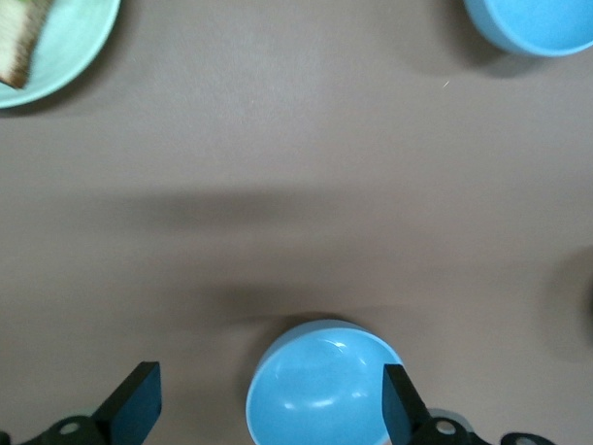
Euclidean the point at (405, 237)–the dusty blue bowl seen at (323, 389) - 16.0 cm
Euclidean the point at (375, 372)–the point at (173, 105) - 27.9 cm
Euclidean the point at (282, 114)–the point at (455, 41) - 15.4 cm
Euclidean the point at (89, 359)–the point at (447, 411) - 35.2 cm
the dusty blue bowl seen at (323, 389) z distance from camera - 34.8 cm
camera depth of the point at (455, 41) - 30.7 cm
